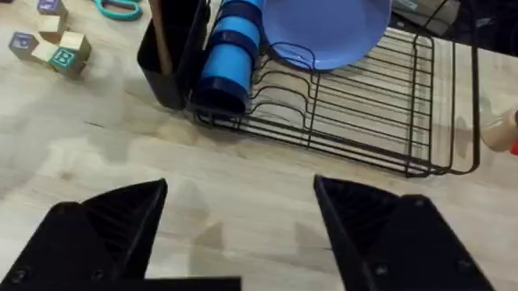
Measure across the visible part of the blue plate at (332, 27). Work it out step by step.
Physical size ~ 16.9 cm
Opposite edges: (265, 34), (383, 34)
Apparent size = 383 - 265 = 118 px
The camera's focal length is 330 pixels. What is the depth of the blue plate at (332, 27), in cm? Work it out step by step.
Distance from the camera = focal length * physical size / apparent size = 330 * 16.9 / 118 = 47.3 cm
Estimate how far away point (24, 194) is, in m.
0.448
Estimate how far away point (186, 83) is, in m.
0.427
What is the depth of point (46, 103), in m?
0.493
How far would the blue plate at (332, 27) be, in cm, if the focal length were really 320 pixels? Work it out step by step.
Distance from the camera = focal length * physical size / apparent size = 320 * 16.9 / 118 = 45.8 cm
